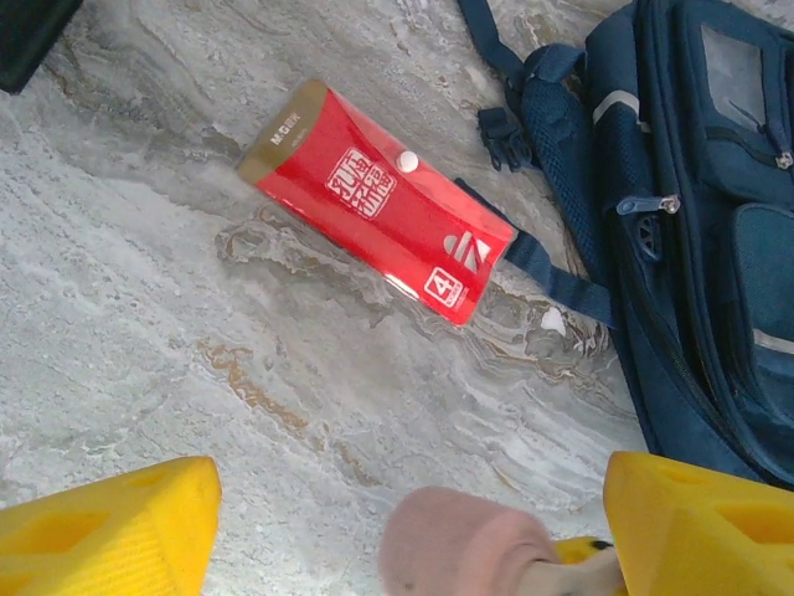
Question: Approach-axis distance from fingertips to the pencil case seen at (372, 200), please. Answer in centimetres. No need to be exact. Reply in plain English.
Answer: In the gripper's forward direction, the gap from the tips to the pencil case seen at (372, 200) measures 22 centimetres.

Question: The gripper must shift which way to line up with the pencil case seen at (372, 200), left or right? Reply in plain English.
Answer: With the gripper as reference, the pencil case seen at (372, 200) sits to the left.

